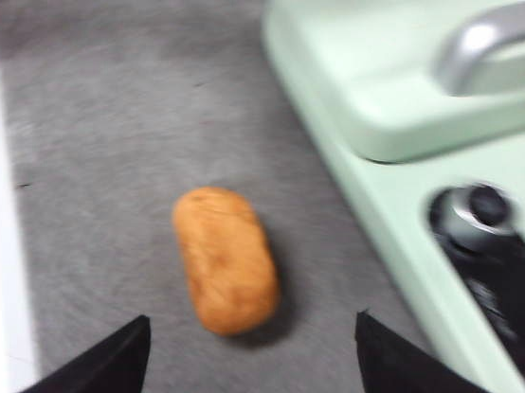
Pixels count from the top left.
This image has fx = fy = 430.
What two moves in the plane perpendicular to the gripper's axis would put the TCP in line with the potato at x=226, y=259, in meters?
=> left: 0.014, down: 0.028
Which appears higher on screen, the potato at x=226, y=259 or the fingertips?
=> The potato at x=226, y=259
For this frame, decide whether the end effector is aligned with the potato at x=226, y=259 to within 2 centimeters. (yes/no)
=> No
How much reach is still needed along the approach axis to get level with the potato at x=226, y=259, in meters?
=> 0.104
